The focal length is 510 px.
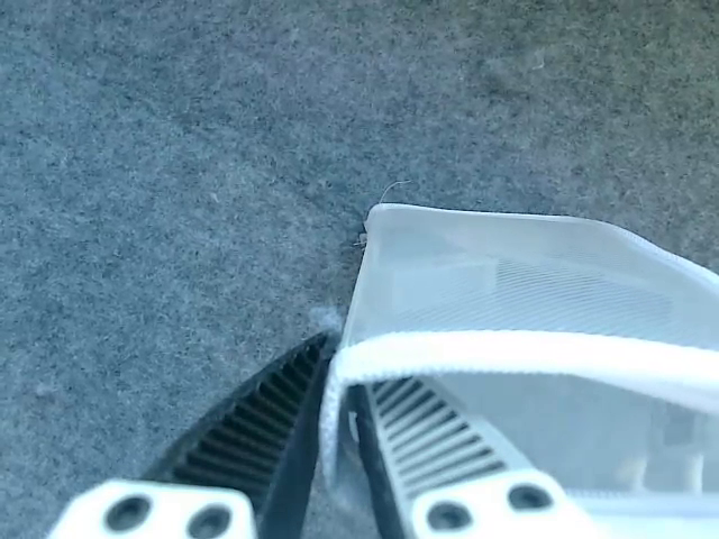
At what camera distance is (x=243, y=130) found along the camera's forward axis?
0.964ft

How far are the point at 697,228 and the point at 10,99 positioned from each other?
40.5 cm

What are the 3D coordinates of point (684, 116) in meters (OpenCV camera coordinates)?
(0.197, -0.093, 0.308)

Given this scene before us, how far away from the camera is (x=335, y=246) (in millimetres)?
288

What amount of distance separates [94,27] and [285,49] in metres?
0.112

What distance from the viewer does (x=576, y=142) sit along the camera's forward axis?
0.302m

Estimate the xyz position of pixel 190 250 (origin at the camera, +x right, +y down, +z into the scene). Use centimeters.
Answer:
(-9.5, -1.1, 28.4)

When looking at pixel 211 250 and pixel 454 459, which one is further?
pixel 211 250

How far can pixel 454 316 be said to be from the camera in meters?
0.264

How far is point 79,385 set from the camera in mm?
273

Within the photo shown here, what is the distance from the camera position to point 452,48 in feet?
1.003

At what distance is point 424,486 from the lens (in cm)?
8.3

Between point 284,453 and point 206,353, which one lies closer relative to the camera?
point 284,453

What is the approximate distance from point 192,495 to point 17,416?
254 millimetres

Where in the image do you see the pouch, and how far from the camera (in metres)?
(528, 286), 0.273 metres

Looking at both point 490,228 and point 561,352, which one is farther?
point 490,228

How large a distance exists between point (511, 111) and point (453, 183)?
5.7 cm

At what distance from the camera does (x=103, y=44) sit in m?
0.296
